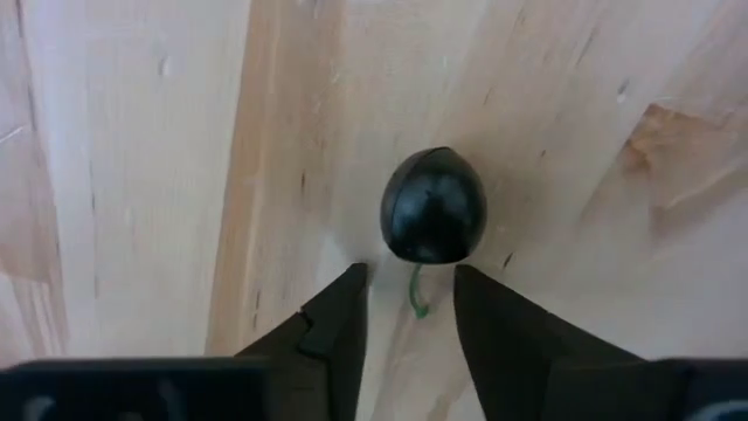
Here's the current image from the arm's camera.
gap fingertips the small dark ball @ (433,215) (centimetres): 3
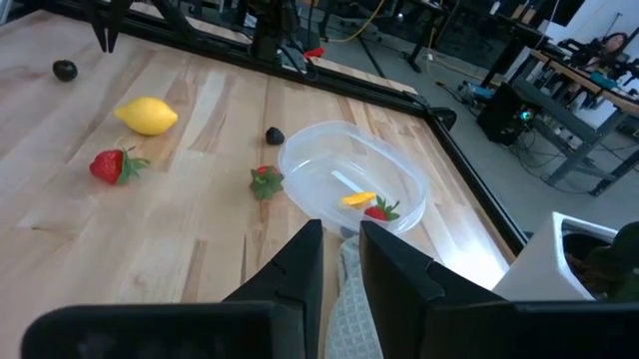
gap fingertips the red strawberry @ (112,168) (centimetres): 27
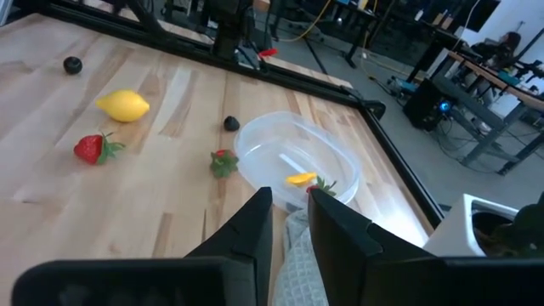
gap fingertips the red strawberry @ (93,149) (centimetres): 27
